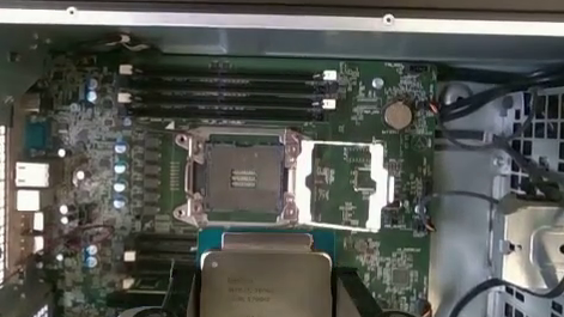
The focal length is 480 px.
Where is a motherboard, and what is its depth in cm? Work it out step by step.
Position in the image: (186, 158)
Edges: (46, 221), (429, 238)
Span in the image = √((429 - 46)² + (238 - 221)²) = 383 px
Physical span ≈ 29.0 cm
Distance = focal length × physical span / span in the image = 480 × 29.0 / 383 = 36.3 cm
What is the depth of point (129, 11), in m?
0.206
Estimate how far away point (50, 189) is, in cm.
34.7
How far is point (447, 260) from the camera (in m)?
0.373
